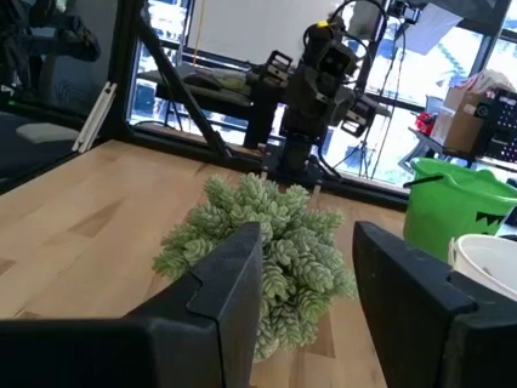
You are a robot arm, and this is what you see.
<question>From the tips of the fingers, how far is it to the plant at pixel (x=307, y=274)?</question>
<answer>17.2 cm</answer>
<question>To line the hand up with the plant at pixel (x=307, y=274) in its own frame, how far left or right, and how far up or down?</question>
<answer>right by 1.2 cm, then down by 10.8 cm</answer>
